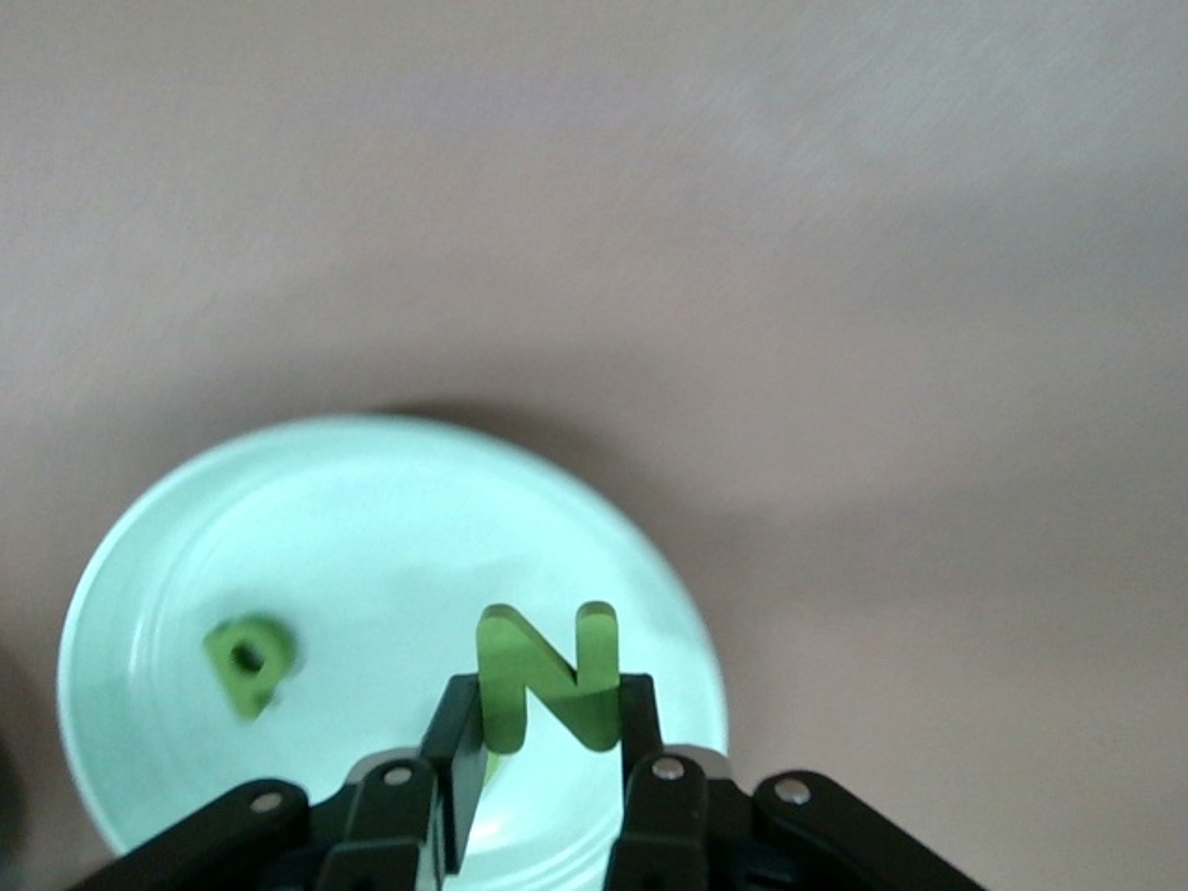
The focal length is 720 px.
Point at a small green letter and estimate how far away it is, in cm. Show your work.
Location: (253, 650)
Edge pixels: (220, 681), (295, 643)
Size in the image = sqrt((295 - 220)**2 + (681 - 643)**2) = 84 px
Real size ~ 2.6 cm
Distance = focal length * real size / size in the image = 720 * 2.6 / 84 = 22.3 cm
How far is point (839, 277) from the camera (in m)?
0.203
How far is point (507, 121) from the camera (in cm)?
19.6
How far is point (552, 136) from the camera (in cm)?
19.7
